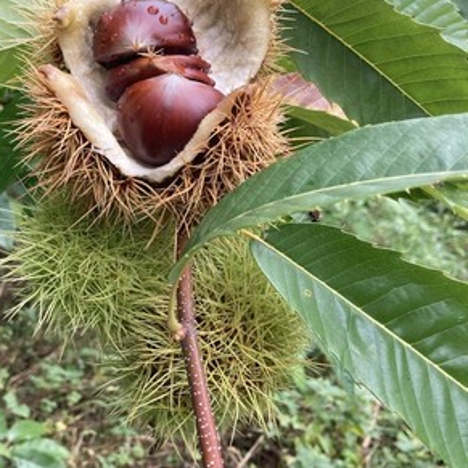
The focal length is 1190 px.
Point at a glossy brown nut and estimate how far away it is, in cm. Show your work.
Pixel: (155, 69)
Edge pixels: (106, 78), (209, 65)
Apparent span = √((209 - 106)² + (78 - 65)²) = 104 px
Real span ≈ 3.1 cm
Depth = focal length · real span / apparent span = 1190 · 3.1 / 104 = 35.5 cm
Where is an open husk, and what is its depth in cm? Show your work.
Pixel: (92, 116)
Edge pixels: (34, 164), (275, 36)
Apparent span = √((275 - 34)² + (164 - 36)²) = 273 px
Real span ≈ 7.8 cm
Depth = focal length · real span / apparent span = 1190 · 7.8 / 273 = 34.0 cm
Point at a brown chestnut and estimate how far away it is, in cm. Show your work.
Pixel: (163, 114)
Edge pixels: (124, 142), (208, 86)
Apparent span = √((208 - 124)² + (142 - 86)²) = 101 px
Real span ≈ 2.9 cm
Depth = focal length · real span / apparent span = 1190 · 2.9 / 101 = 34.2 cm
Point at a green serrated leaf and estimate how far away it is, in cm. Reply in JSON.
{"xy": [5, 32], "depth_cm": 36.7}
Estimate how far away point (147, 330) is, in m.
0.34
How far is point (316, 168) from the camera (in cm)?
30.8
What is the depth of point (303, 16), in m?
0.36
